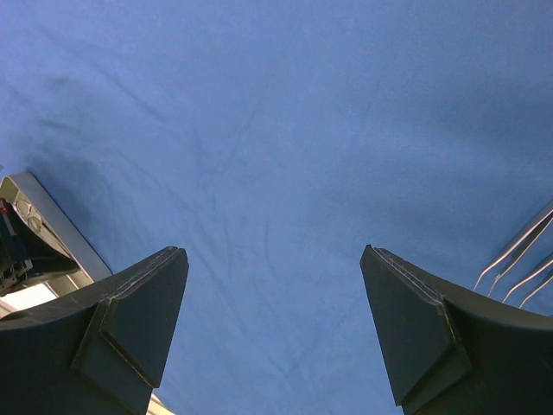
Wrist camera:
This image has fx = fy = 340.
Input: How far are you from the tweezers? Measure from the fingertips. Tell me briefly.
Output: Estimated at 8.3 in.
